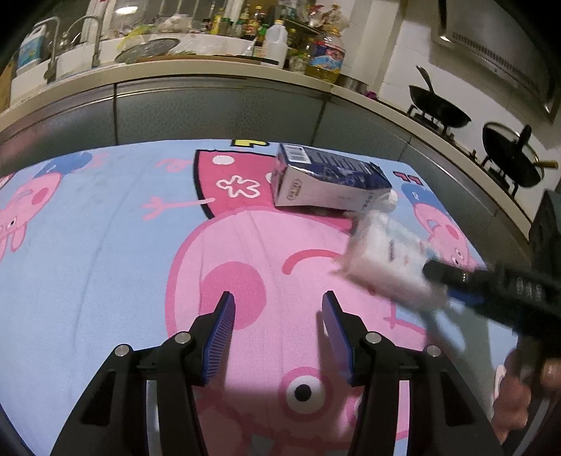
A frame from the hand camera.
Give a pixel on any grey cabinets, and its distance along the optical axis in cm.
<210, 112>, 52.6 cm
